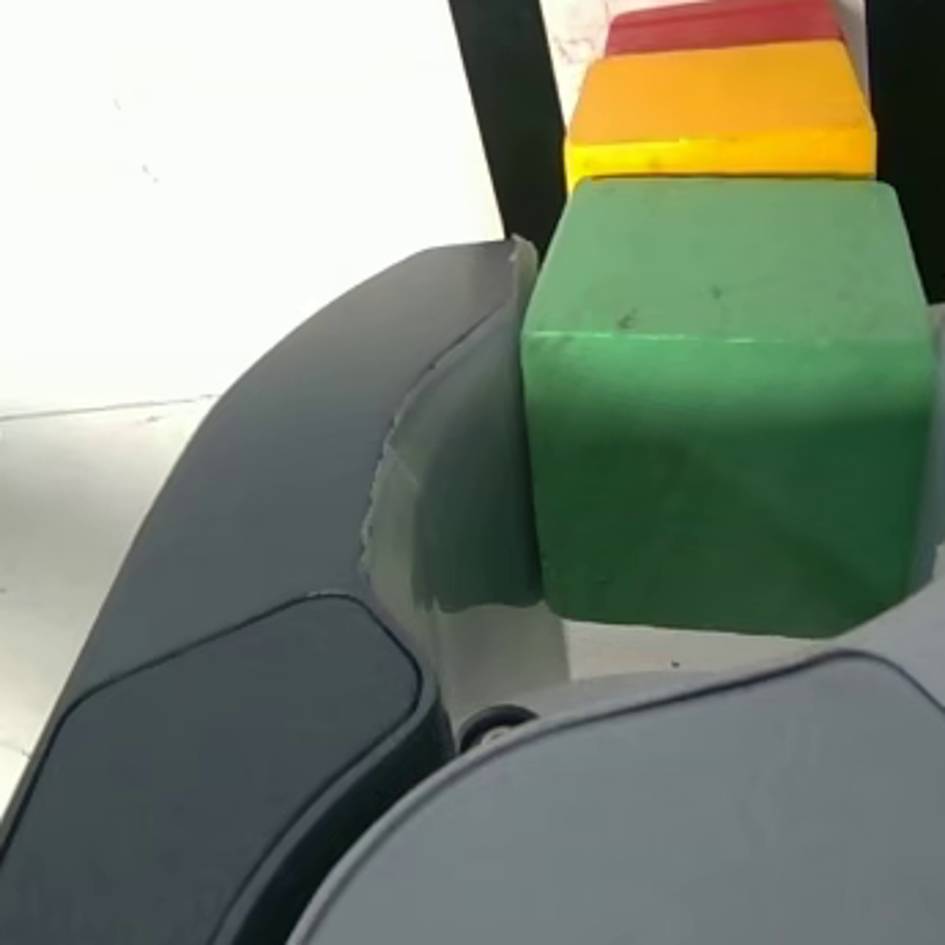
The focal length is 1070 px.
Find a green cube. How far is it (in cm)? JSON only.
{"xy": [727, 330], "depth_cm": 10.3}
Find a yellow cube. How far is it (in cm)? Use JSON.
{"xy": [751, 110], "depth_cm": 14.1}
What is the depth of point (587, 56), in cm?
21.6
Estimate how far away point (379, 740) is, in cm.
6.6
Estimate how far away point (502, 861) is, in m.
0.055
